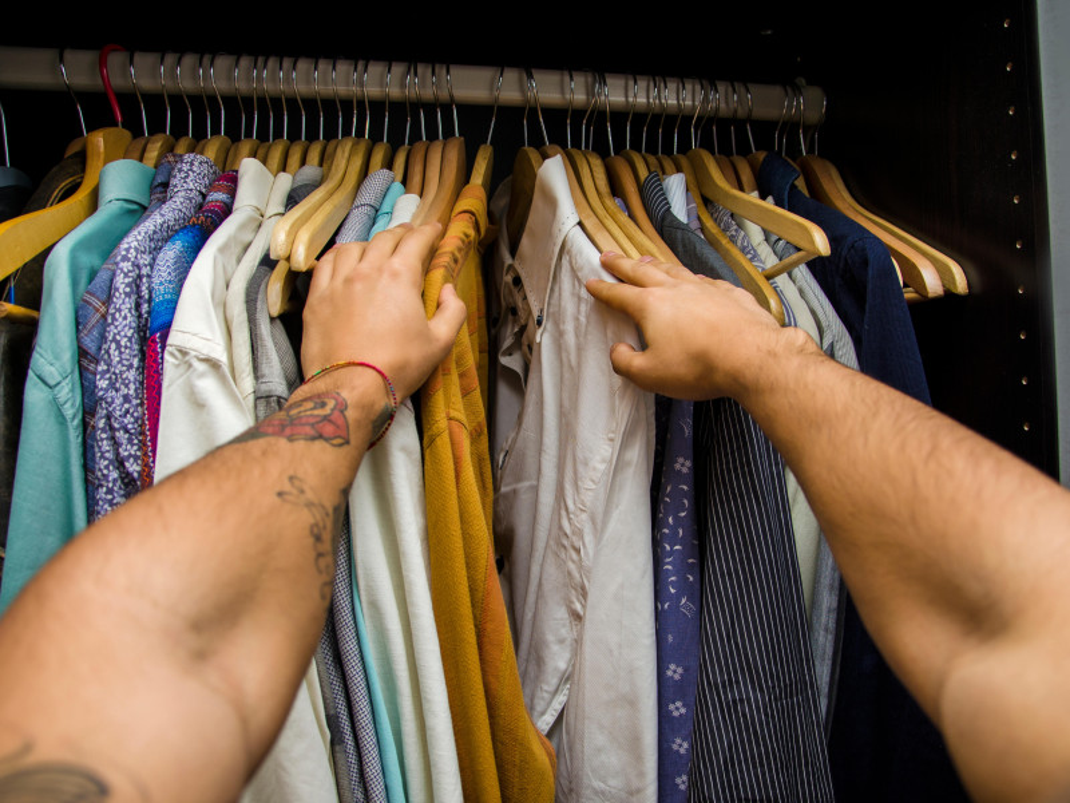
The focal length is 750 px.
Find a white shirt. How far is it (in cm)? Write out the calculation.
Position in the image: (209, 339)
Edges: (177, 470), (246, 159)
Apparent size = √((246 − 177)² + (470 − 159)²) = 319 px
Physical size ≈ 25.3 cm
Distance from the camera = focal length × physical size / apparent size = 750 × 25.3 / 319 = 59.5 cm
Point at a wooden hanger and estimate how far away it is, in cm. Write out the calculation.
Position in the image: (317, 221)
Edges: (268, 311), (365, 139)
Apparent size = √((365 − 268)² + (311 − 139)²) = 197 px
Physical size ≈ 19.0 cm
Distance from the camera = focal length × physical size / apparent size = 750 × 19.0 / 197 = 72.3 cm
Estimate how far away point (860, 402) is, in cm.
52.5
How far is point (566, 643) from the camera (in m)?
0.691
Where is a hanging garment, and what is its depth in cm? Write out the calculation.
Position in the image: (133, 336)
Edges: (95, 518), (186, 154)
Apparent size = √((186 − 95)² + (518 − 154)²) = 375 px
Physical size ≈ 31.4 cm
Distance from the camera = focal length × physical size / apparent size = 750 × 31.4 / 375 = 62.8 cm
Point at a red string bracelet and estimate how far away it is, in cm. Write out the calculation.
Position in the image: (384, 379)
Edges: (332, 363), (393, 416)
Apparent size = √((393 − 332)² + (416 − 363)²) = 81 px
Physical size ≈ 6.4 cm
Distance from the camera = focal length × physical size / apparent size = 750 × 6.4 / 81 = 59.3 cm
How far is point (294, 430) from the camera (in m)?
0.509
